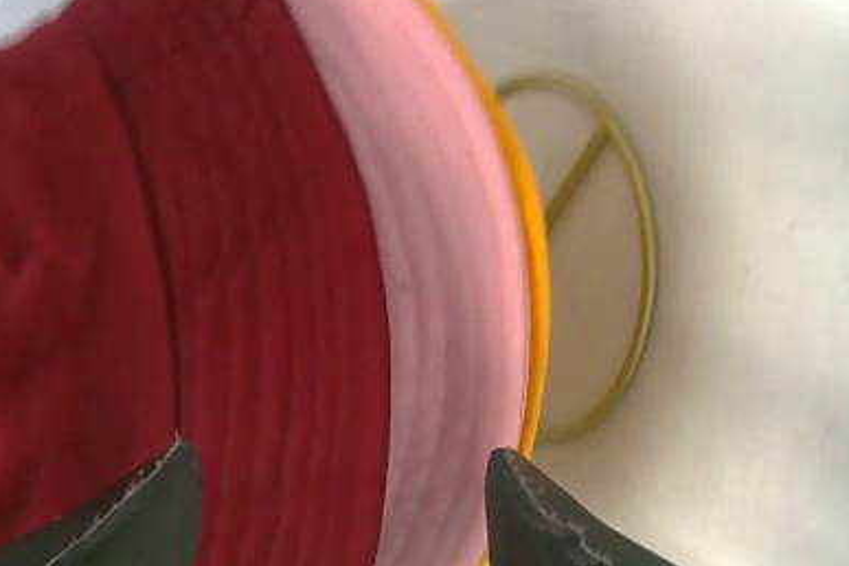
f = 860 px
Query: Is nudging the dark red hat at pixel (73, 246) to the right in the camera frame the way to close the gap between it and the gripper? Answer in JSON.
Result: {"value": "yes"}
Query: Trading the positions of the pale pink hat at pixel (424, 139) and the dark red hat at pixel (73, 246), which of them, the pale pink hat at pixel (424, 139) or the dark red hat at pixel (73, 246), moves to the left? Answer in JSON.
Result: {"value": "the pale pink hat"}
